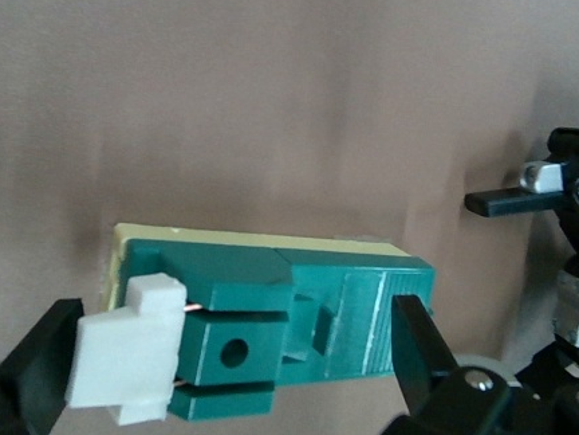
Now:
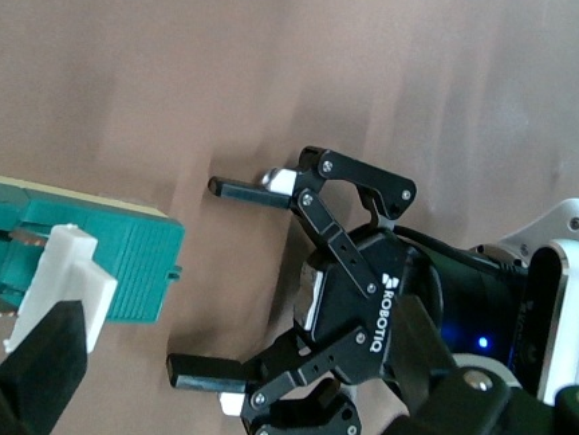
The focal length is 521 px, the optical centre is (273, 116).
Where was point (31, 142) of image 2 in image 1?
[268, 193]
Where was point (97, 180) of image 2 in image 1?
[331, 221]
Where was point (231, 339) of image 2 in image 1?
hidden
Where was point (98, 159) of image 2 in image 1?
[330, 199]
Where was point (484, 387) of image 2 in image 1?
on the gripper
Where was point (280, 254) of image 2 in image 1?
[514, 270]
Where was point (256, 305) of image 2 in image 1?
[493, 327]
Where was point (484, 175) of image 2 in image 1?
out of view
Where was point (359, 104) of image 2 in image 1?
out of view
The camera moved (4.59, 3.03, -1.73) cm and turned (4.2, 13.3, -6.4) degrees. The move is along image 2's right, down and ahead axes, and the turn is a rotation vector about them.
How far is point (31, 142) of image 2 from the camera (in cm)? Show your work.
Same point in image 1: (268, 193)
Lens distortion: small
Without the rotation = (268, 193) rotated by (-4.2, -13.3, 6.4) degrees = (132, 228)
Disparity in x = 132 - 31 = 101 px
Pixels from centre = 132 - 273 = -141 px
Depth = (focal length * move right - pixels from centre * move ahead) / disparity = (521 * 4.59 - (-141) * (-1.73)) / 101 = (2391.39 - 243.93) / 101 = 2147.46 / 101 = 21.3 cm
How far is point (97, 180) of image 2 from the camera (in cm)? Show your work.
Same point in image 1: (331, 221)
Lens distortion: small
Without the rotation = (331, 221) rotated by (-4.2, -13.3, 6.4) degrees = (195, 261)
Disparity in x = 195 - 97 = 98 px
Pixels from centre = 195 - 273 = -78 px
Depth = (focal length * move right - pixels from centre * move ahead) / disparity = (521 * 4.59 - (-78) * (-1.73)) / 98 = (2391.39 - 134.94) / 98 = 2256.45 / 98 = 23.0 cm
